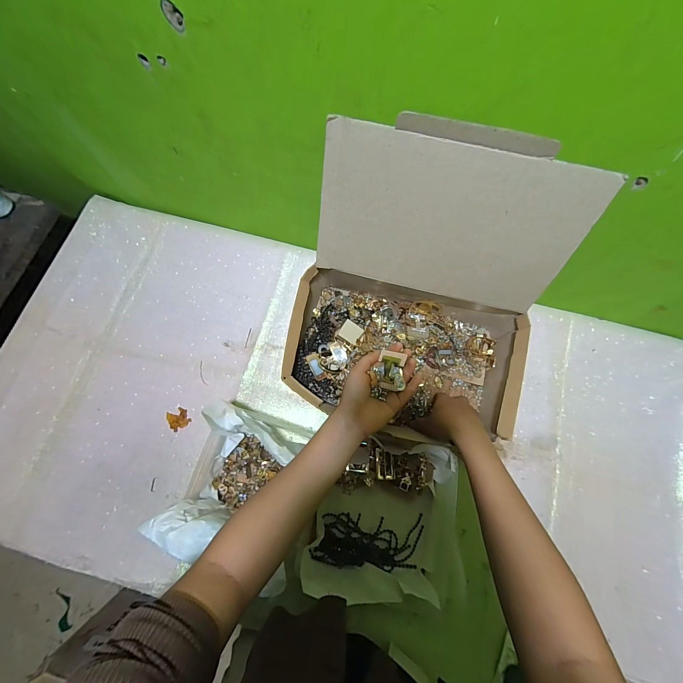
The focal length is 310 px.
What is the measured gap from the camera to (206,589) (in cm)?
26.3

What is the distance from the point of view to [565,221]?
343mm

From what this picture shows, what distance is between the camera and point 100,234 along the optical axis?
59.1 centimetres

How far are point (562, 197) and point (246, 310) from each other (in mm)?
483

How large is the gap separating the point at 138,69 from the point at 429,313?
1.637ft

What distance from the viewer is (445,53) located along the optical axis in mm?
280

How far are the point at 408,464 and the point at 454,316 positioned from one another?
258 mm

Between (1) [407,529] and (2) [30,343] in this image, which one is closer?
(1) [407,529]

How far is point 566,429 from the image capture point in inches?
19.80

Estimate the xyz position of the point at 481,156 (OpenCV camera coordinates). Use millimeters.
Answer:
(148, -195, 326)

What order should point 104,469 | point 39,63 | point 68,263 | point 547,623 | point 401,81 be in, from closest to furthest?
point 547,623
point 401,81
point 39,63
point 104,469
point 68,263

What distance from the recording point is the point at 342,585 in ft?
1.320

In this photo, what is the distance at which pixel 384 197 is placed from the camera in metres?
0.380

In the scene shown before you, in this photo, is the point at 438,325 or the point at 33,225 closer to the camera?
the point at 438,325

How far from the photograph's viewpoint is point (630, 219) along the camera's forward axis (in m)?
0.352

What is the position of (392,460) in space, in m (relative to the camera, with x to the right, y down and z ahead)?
(0.075, 0.177, 0.457)

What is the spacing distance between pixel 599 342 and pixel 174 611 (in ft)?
2.232

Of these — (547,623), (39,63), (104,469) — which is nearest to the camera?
(547,623)

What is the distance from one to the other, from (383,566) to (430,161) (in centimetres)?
53.9

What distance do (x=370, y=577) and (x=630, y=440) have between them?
1.490ft

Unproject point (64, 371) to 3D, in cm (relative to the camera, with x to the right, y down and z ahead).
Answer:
(-48.1, 5.3, 53.7)

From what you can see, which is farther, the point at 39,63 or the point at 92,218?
the point at 92,218

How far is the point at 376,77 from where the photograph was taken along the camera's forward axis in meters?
0.297
